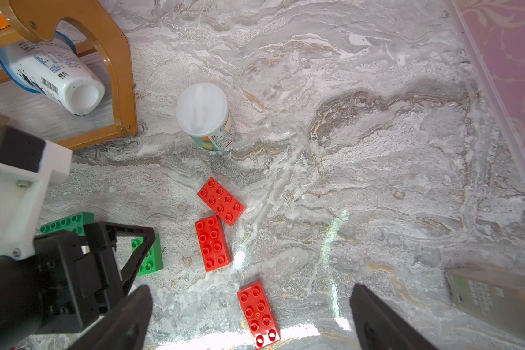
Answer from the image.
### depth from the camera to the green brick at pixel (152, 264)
It's 0.28 meters away.

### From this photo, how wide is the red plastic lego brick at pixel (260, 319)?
roughly 0.03 meters

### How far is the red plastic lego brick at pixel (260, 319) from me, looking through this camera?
Somewhere near 0.25 meters.

